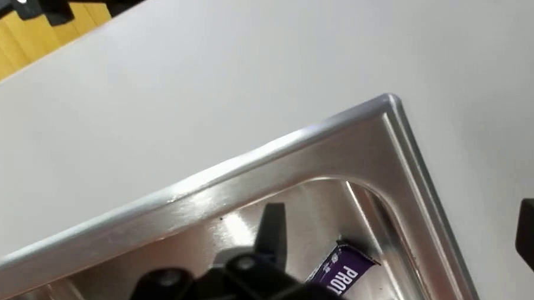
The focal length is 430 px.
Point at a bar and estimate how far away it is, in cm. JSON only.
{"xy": [347, 267], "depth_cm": 31.6}
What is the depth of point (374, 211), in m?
0.30
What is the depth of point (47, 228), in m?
0.33
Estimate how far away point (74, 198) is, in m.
0.32
